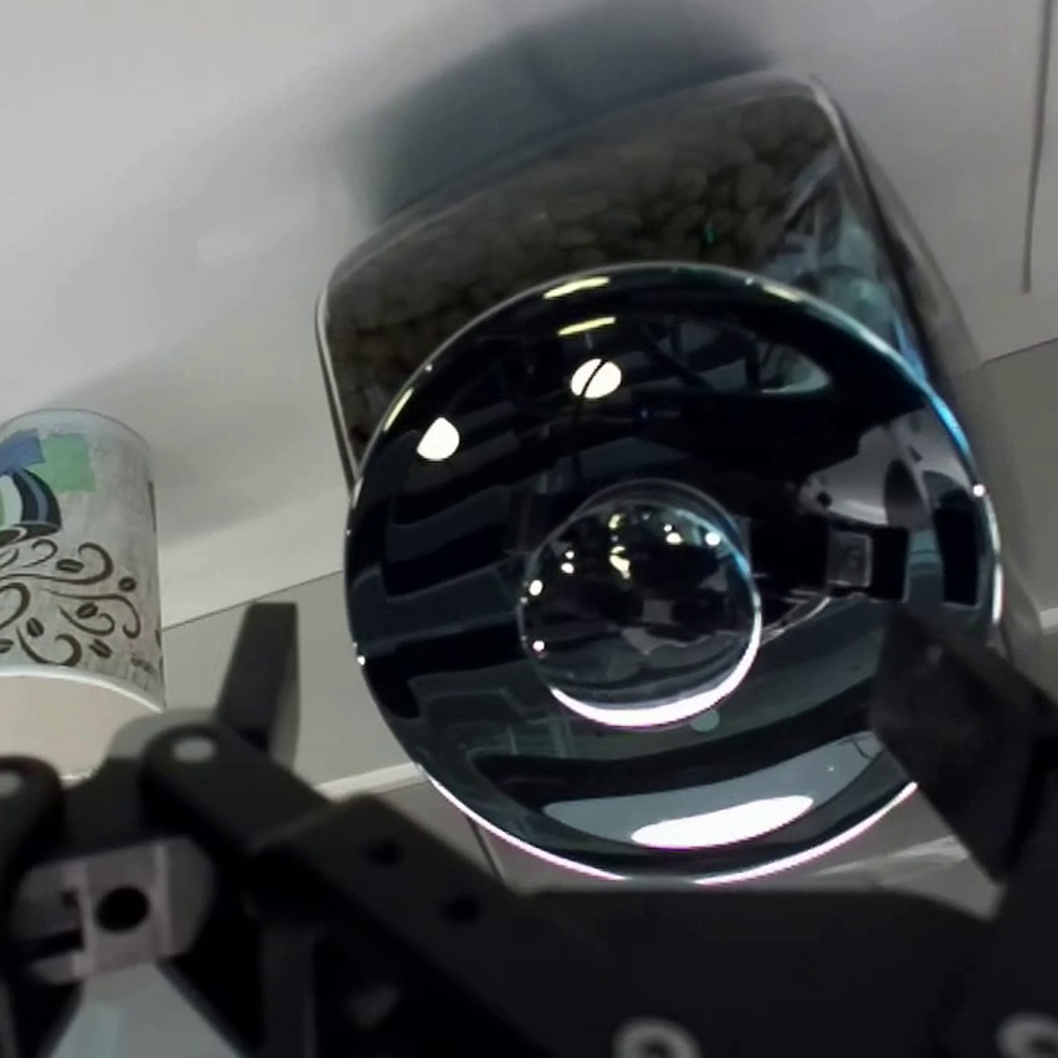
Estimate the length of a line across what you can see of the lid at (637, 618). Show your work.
True size ≈ 12.3 cm
Endpoints: (520, 844), (806, 296)
Apparent size = √((806 - 520)² + (844 - 296)²) = 618 px
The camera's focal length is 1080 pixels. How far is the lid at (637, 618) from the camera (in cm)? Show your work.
Depth = focal length × true size / apparent size = 1080 × 12.3 / 618 = 21.5 cm
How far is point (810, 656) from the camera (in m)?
0.205
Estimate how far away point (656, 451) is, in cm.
20.8
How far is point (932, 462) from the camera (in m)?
0.197
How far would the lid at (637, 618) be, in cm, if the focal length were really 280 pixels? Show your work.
Depth = focal length × true size / apparent size = 280 × 12.3 / 618 = 5.6 cm
